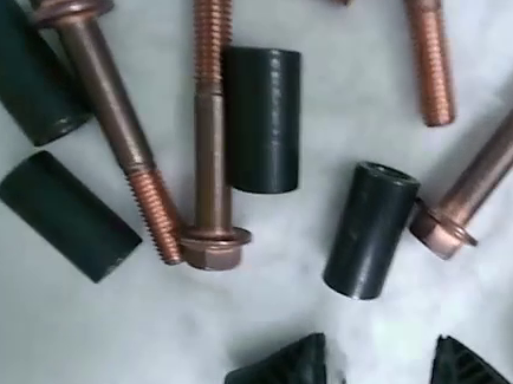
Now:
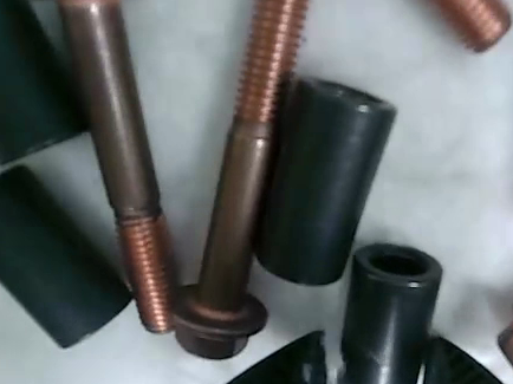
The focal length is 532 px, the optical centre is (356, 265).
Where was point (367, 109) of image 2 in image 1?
[278, 52]
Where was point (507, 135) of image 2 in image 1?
[387, 62]
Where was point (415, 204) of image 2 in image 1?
[335, 128]
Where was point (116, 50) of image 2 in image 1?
[104, 51]
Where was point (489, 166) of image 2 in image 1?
[381, 87]
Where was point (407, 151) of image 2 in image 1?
[319, 89]
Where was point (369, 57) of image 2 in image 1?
[277, 25]
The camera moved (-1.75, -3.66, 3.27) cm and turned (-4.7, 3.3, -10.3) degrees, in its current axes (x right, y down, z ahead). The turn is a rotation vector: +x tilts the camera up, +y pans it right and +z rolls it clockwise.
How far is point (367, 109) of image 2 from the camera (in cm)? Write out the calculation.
In image 1: (278, 52)
Lens distortion: small
With the camera's turn undone = (278, 52) rotated by (4.7, -3.3, 10.3) degrees = (288, -16)
Parallax in y = -16 − 109 = -125 px
Pixels from centre = -16 − 265 = -281 px
Depth = (focal length × move down − pixels from centre × move ahead) / parallax = (532 × (-3.66) − (-281) × 3.27) / (-125) = (-1947.12 − (-918.87)) / (-125) = -1028.25 / (-125) = 8.2 cm
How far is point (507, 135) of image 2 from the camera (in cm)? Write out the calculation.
In image 1: (387, 62)
Lens distortion: small
With the camera's turn undone = (387, 62) rotated by (4.7, -3.3, 10.3) degrees = (398, 18)
Parallax in y = 18 − 135 = -117 px
Pixels from centre = 18 − 265 = -247 px
Depth = (focal length × move down − pixels from centre × move ahead) / parallax = (532 × (-3.66) − (-247) × 3.27) / (-117) = (-1947.12 − (-807.69)) / (-117) = -1139.43 / (-117) = 9.7 cm
